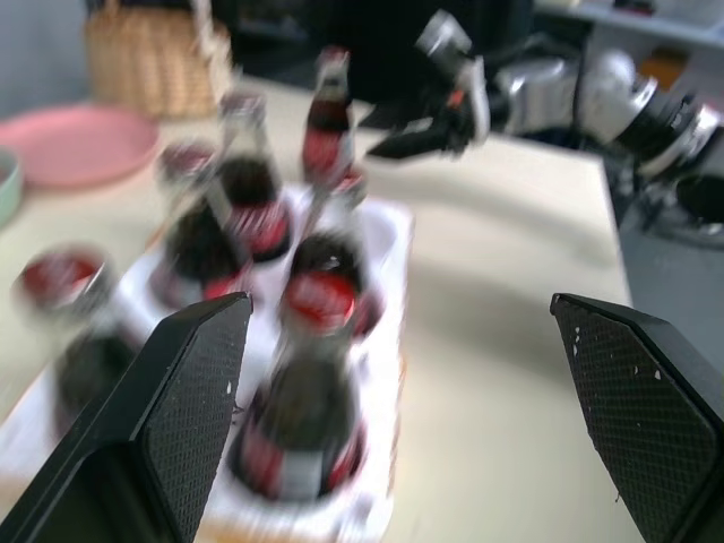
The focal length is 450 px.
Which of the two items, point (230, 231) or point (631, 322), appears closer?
point (631, 322)

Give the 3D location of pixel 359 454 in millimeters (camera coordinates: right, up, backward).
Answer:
(-1, -87, -213)

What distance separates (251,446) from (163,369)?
139 millimetres

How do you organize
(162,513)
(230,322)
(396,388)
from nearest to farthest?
1. (162,513)
2. (230,322)
3. (396,388)

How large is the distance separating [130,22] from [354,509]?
780 mm

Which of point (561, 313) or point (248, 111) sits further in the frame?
point (248, 111)

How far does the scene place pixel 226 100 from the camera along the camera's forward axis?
0.935ft

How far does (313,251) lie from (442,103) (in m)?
0.212

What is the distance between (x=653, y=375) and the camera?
0.222ft

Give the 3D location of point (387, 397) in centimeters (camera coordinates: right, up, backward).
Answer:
(1.4, -6.6, -23.8)

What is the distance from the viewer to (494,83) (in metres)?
0.396

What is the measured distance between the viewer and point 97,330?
0.171 m

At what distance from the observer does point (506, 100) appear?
396 mm

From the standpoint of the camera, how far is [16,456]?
0.190 metres

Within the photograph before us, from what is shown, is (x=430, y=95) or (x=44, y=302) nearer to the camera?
(x=44, y=302)

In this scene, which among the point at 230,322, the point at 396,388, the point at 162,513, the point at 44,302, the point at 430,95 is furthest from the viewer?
the point at 430,95

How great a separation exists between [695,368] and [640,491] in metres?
0.022

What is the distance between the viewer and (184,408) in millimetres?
67

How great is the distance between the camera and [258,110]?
288 millimetres

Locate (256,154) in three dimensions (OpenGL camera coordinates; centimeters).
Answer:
(-7.2, 8.1, -30.6)

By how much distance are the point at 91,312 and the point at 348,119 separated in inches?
13.18

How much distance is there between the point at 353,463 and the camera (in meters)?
0.208

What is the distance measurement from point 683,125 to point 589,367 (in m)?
0.388
